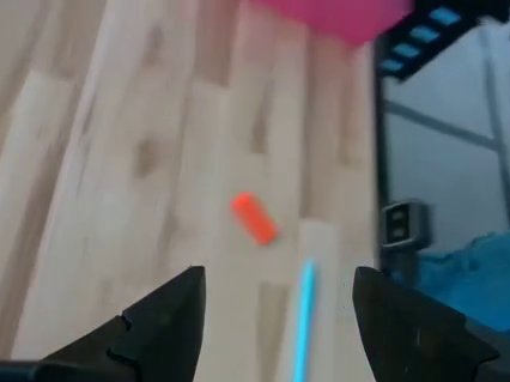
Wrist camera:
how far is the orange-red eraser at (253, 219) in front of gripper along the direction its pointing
~9.7 in

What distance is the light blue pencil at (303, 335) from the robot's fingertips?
~10.4 in

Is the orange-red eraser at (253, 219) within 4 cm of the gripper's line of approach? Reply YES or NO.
NO

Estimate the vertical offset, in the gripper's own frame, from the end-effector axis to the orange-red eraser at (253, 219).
down 2.7 in

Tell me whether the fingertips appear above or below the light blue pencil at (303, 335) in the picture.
above

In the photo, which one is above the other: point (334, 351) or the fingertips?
the fingertips

